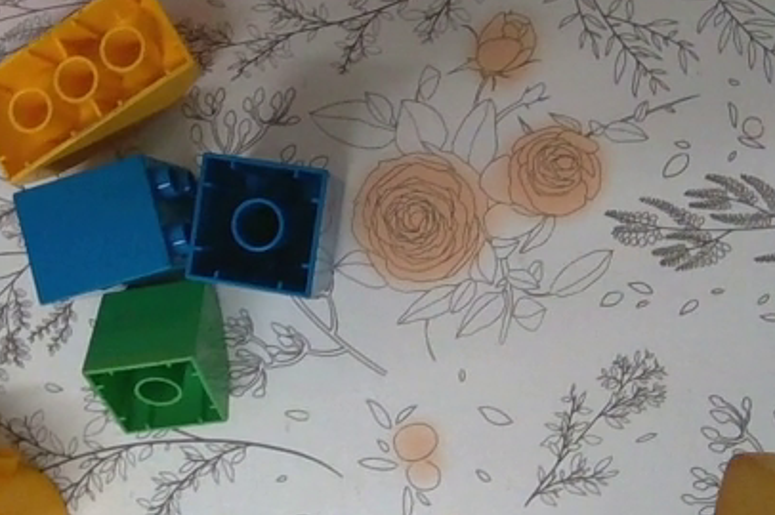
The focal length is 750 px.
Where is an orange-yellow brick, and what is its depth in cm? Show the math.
Pixel: (81, 73)
Opposite edges: (46, 32), (110, 134)
Apparent size = sqrt((110 - 46)**2 + (134 - 32)**2) = 120 px
Physical size ~ 3.5 cm
Depth = focal length * physical size / apparent size = 750 * 3.5 / 120 = 21.9 cm
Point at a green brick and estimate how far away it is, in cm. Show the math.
Pixel: (159, 355)
Opposite edges: (84, 366), (225, 347)
Apparent size = sqrt((225 - 84)**2 + (366 - 347)**2) = 142 px
Physical size ~ 4.0 cm
Depth = focal length * physical size / apparent size = 750 * 4.0 / 142 = 21.1 cm
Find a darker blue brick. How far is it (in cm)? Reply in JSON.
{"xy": [262, 222], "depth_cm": 18.9}
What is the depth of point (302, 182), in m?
0.187
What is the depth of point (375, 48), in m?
0.223
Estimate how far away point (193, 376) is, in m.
0.213
